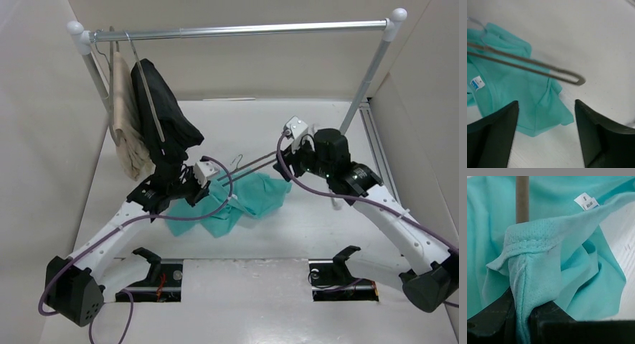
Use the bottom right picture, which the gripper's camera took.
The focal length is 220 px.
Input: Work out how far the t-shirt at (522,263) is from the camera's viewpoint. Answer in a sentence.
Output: The t-shirt at (522,263) has a depth from the camera of 9.7 cm.
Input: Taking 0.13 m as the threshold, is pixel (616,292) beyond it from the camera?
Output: Yep
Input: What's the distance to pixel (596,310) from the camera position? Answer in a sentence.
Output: The range from the camera to pixel (596,310) is 26.1 cm.
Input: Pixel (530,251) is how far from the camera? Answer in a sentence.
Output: The z-distance from the camera to pixel (530,251) is 9.8 cm.
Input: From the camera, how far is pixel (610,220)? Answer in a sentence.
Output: From where the picture was taken, pixel (610,220) is about 28.7 cm away.
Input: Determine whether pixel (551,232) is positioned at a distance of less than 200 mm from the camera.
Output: Yep
